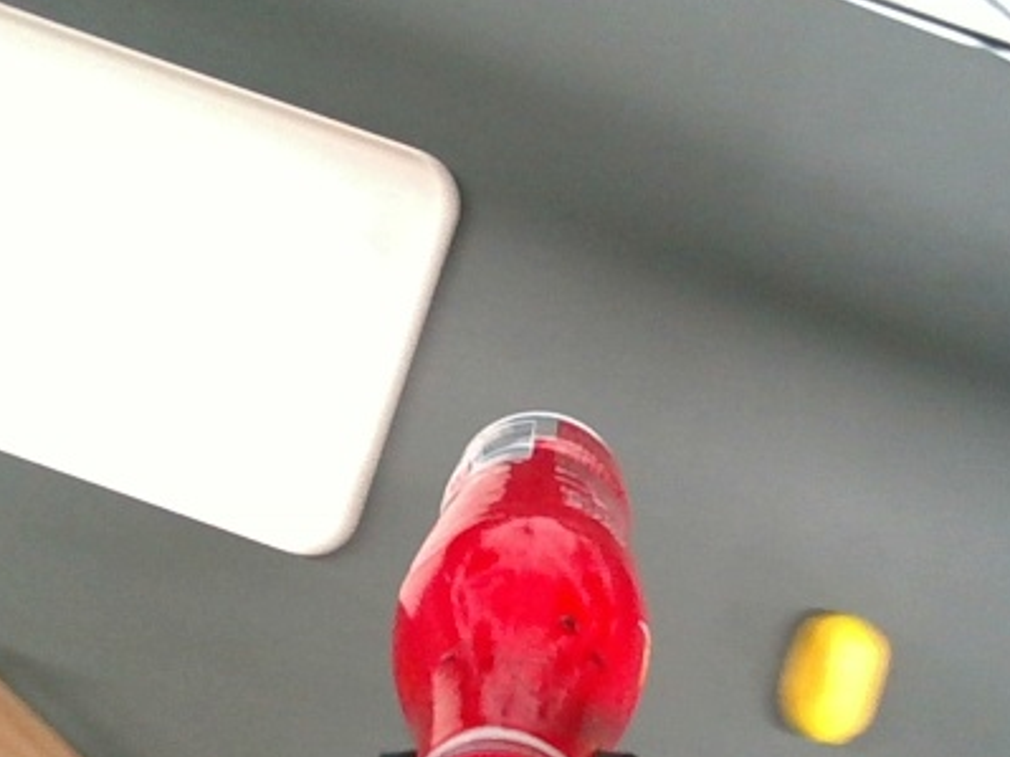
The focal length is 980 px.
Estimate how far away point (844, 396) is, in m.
0.620
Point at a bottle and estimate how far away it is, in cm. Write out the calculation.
Position in the image: (522, 626)
Edge pixels: (399, 692), (630, 715)
Size in the image = sqrt((630 - 399)^2 + (715 - 692)^2) = 232 px
Physical size ≈ 4.0 cm
Distance = focal length * physical size / size in the image = 980 * 4.0 / 232 = 16.9 cm
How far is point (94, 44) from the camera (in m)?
0.610
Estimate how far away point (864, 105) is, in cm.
60.6
